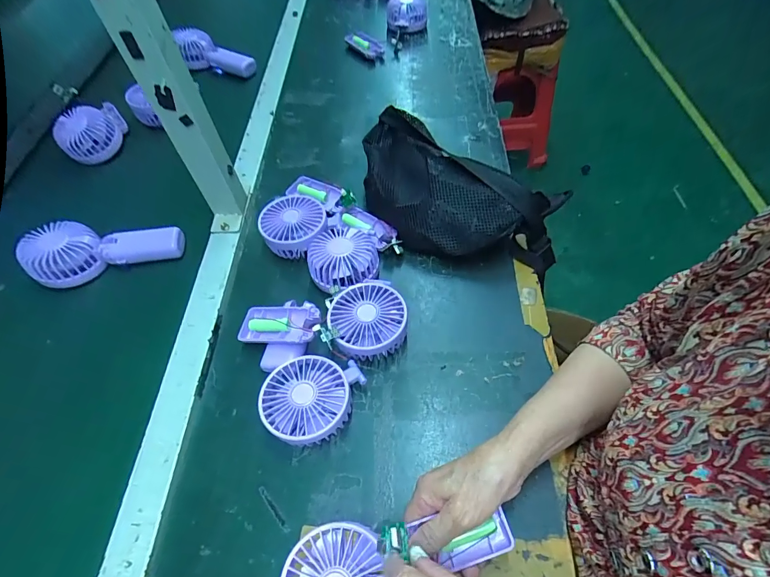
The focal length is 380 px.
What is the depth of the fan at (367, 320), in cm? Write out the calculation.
Edge pixels: (326, 320), (407, 320)
Real size ≈ 9.2 cm
Apparent size = 407 − 326 = 81 px
Depth = focal length × real size / apparent size = 380 × 9.2 / 81 = 43.2 cm
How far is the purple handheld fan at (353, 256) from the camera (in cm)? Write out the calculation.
Edge pixels: (307, 263), (396, 232)
Real size ≈ 12.1 cm
Apparent size = √((396 − 307)² + (263 − 232)²) = 94 px
Depth = focal length × real size / apparent size = 380 × 12.1 / 94 = 48.9 cm
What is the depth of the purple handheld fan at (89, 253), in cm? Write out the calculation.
Edge pixels: (15, 254), (184, 254)
Real size ≈ 21.8 cm
Apparent size = 184 − 15 = 169 px
Depth = focal length × real size / apparent size = 380 × 21.8 / 169 = 49.0 cm
